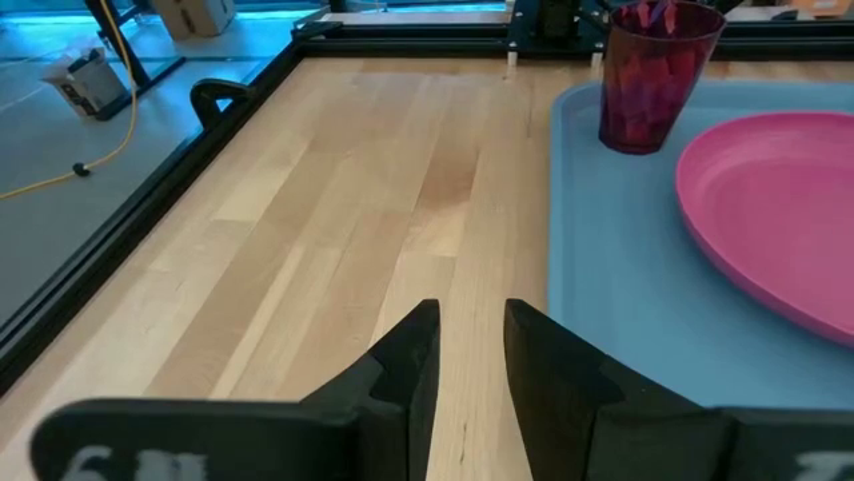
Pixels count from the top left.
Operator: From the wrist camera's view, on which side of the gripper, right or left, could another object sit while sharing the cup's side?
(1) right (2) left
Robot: (1)
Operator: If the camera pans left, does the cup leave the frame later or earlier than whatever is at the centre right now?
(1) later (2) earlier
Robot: (2)
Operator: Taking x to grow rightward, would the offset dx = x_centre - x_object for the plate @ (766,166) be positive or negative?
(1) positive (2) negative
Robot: (2)
